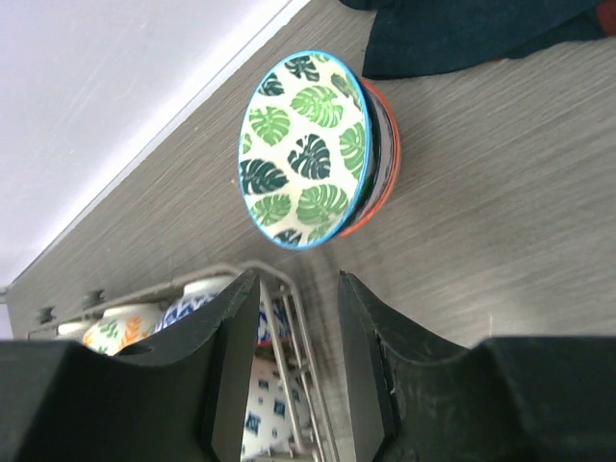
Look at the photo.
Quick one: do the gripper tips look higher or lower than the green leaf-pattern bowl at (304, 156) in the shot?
Lower.
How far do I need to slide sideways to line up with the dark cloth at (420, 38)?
Right 3.4 in.
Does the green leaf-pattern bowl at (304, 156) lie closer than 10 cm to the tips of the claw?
Nope.
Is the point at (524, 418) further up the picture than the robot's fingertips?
Nope.
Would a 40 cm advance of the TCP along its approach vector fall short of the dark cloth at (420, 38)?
Nope.
